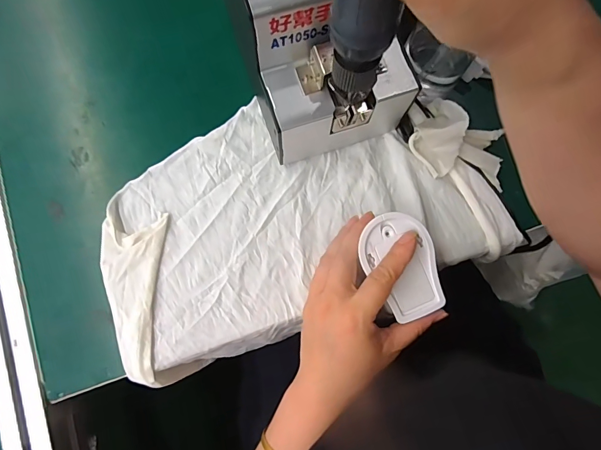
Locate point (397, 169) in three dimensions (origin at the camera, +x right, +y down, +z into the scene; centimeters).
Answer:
(9.7, -5.5, 37.8)

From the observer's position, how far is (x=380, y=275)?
29.4 cm

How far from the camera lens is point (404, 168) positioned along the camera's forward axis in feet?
1.23

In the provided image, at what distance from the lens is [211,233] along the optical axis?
1.197 feet

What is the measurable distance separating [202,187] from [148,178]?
0.06 meters

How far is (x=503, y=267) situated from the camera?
0.88m

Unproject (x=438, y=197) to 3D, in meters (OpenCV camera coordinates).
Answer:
(0.137, -0.027, 0.375)

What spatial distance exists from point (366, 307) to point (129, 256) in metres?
0.22

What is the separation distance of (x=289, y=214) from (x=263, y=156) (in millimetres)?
68

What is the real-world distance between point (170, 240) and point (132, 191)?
63 mm

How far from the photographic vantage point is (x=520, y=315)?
3.456 feet

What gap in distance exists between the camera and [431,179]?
0.37 m

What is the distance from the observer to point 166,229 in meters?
0.36

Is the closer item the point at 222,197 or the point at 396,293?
the point at 396,293

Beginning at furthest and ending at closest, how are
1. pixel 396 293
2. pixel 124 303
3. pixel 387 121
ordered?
pixel 387 121, pixel 124 303, pixel 396 293

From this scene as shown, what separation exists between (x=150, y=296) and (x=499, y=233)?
337 mm

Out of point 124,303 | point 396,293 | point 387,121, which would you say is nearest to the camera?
point 396,293

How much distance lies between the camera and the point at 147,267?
1.150 ft

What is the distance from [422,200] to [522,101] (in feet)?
0.58

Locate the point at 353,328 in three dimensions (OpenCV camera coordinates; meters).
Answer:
(0.040, 0.079, 0.286)

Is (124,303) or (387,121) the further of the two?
(387,121)

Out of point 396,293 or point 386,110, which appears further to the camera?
point 386,110

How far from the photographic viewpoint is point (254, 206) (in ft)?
1.22
